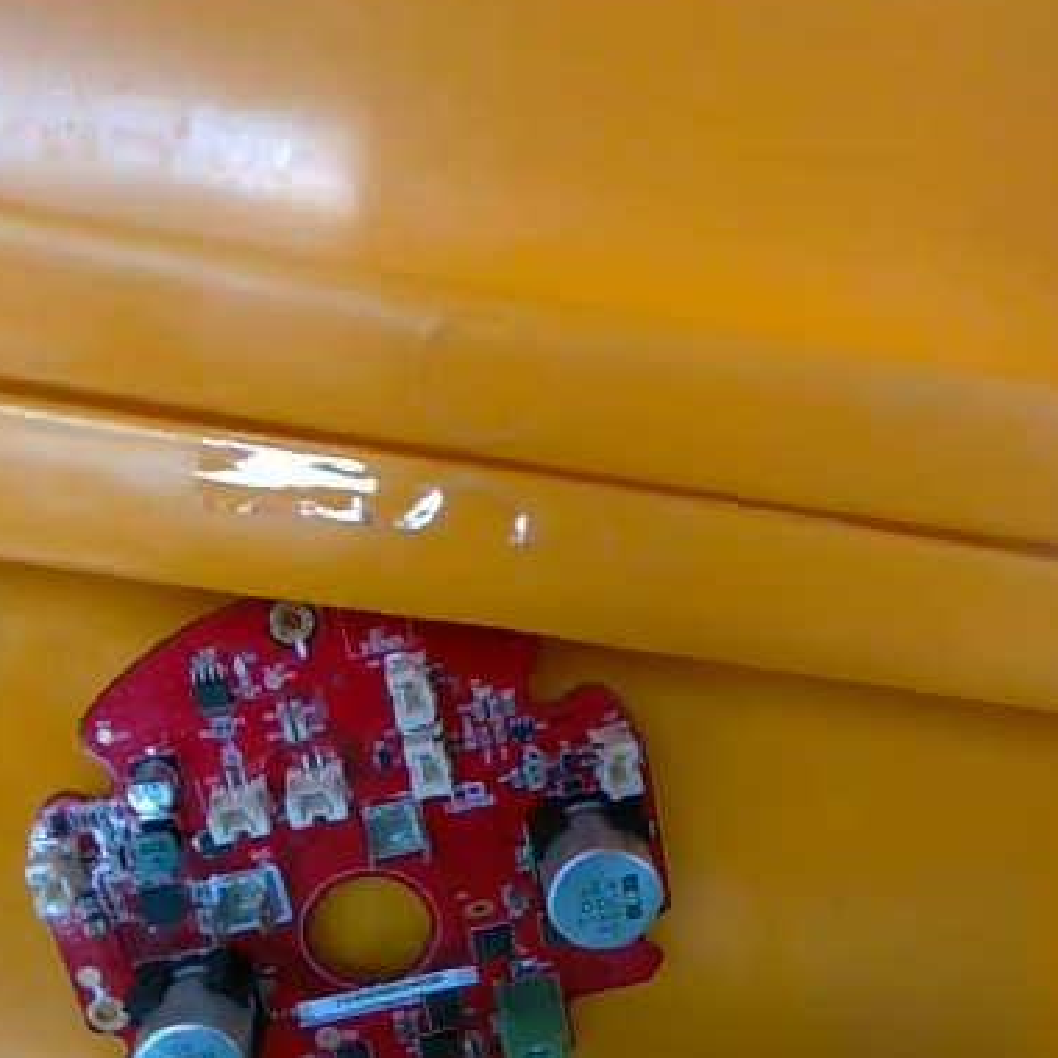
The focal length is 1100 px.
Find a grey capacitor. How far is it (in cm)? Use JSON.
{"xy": [591, 881], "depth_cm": 15.0}
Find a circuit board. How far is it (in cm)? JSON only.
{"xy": [238, 775], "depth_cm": 15.7}
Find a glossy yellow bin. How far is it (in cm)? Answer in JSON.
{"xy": [794, 260], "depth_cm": 16.3}
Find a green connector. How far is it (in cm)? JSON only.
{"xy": [535, 1034], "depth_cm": 16.4}
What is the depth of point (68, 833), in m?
0.158
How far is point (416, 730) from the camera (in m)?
0.156
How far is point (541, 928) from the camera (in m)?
0.168
